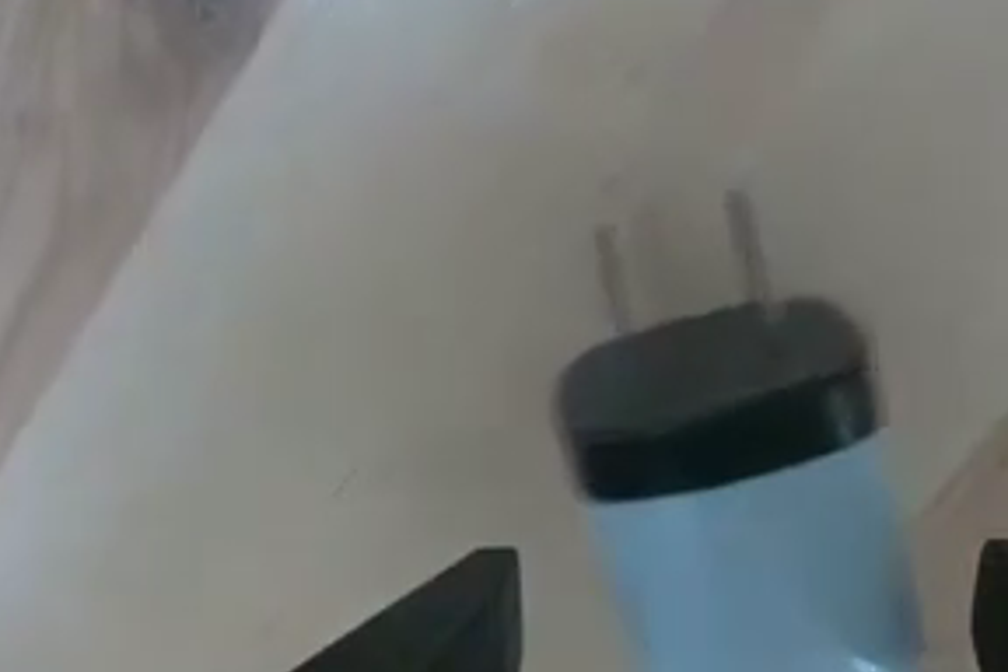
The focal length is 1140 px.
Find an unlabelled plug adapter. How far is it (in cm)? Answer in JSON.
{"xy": [715, 404], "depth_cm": 9.8}
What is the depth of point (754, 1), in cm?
11.5
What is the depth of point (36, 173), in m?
0.117
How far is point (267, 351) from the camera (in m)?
0.123
